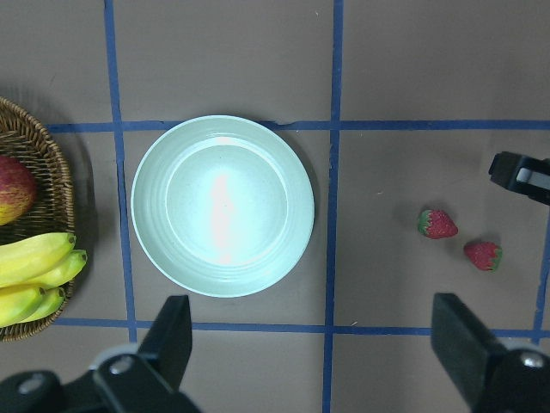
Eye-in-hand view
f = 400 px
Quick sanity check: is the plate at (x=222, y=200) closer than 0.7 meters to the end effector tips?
Yep
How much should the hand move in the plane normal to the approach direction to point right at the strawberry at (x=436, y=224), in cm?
Right by 14.1 centimeters, then down by 3.3 centimeters
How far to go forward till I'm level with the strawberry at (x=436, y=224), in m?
~0.257 meters
